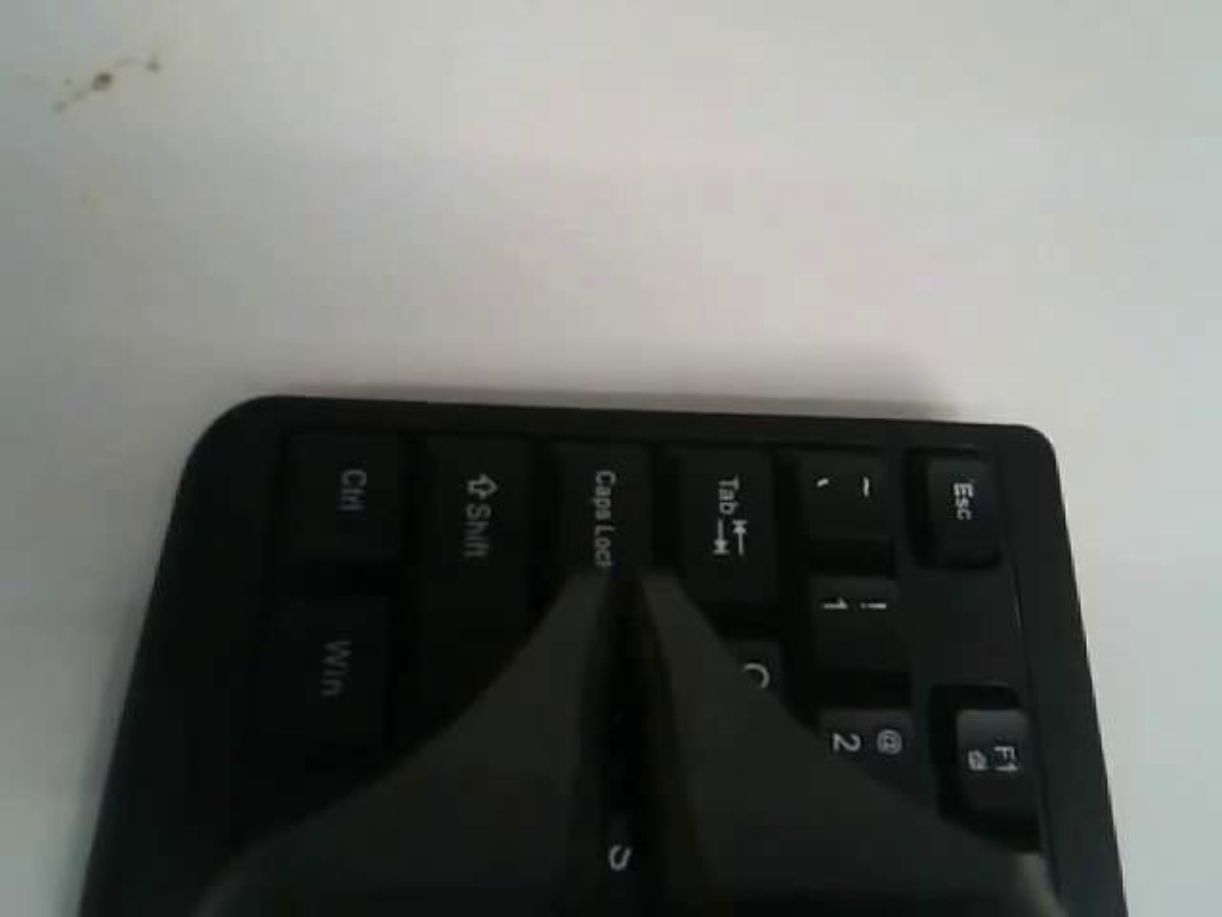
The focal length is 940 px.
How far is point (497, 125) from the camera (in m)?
0.183
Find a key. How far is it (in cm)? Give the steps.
Pixel: (728, 530)
Edges: (724, 450), (729, 603)
Apparent size = sqrt((729 - 724)^2 + (603 - 450)^2) = 153 px
True size: about 2.4 cm
Distance from the camera = focal length * true size / apparent size = 940 * 2.4 / 153 = 14.7 cm
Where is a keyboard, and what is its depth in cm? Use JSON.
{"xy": [367, 554], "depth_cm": 13.5}
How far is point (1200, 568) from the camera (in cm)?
17.2
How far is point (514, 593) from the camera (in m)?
0.135
